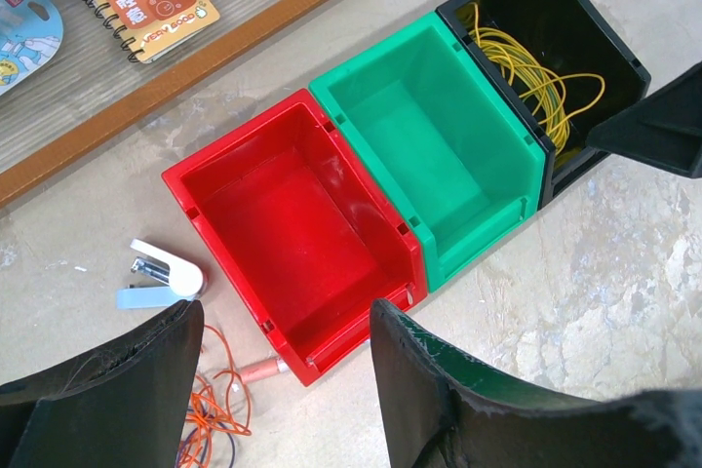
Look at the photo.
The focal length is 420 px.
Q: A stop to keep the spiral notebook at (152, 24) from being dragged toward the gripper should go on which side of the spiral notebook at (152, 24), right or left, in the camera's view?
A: right
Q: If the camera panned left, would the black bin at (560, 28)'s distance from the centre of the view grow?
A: yes
